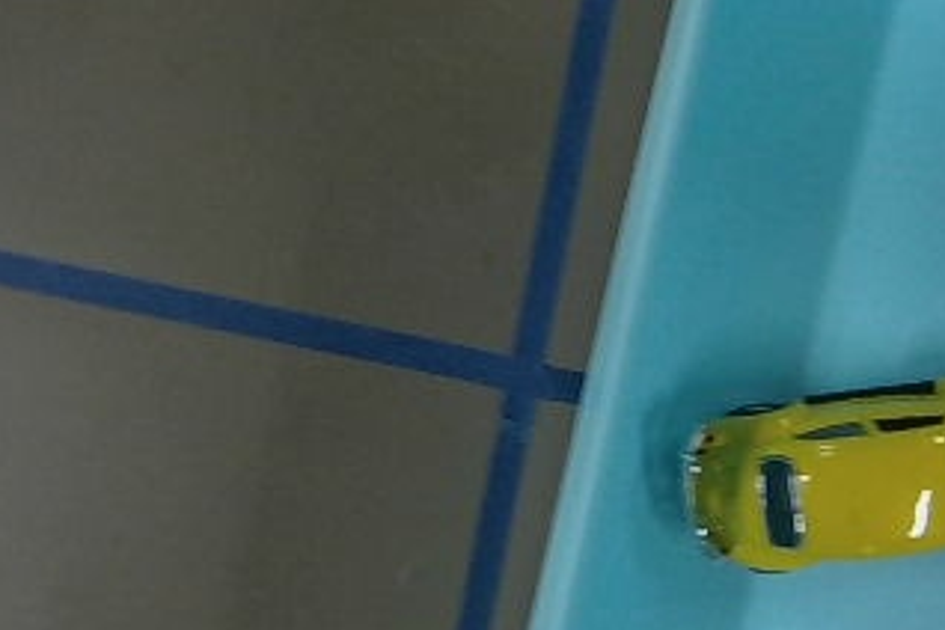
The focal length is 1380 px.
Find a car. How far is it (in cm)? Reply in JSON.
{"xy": [919, 468], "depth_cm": 38.1}
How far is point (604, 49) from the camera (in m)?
0.400
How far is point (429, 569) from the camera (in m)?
0.415
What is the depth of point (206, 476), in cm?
41.1
